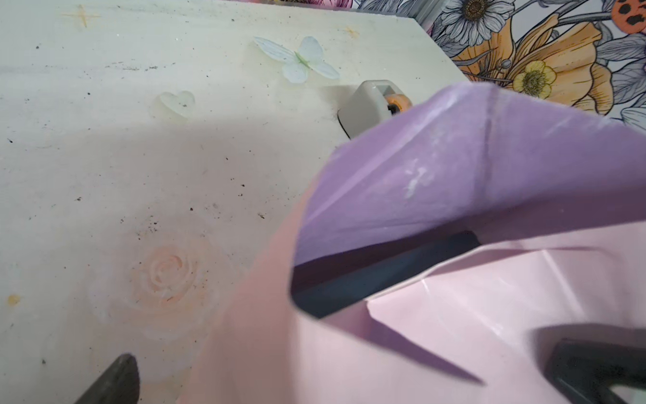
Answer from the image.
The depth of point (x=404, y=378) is 7.3 centimeters.
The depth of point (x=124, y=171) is 22.8 centimeters.
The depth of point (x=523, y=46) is 62.0 centimeters.
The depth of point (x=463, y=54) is 69.0 centimeters.
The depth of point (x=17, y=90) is 21.4 centimeters.
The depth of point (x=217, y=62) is 34.1 centimeters.
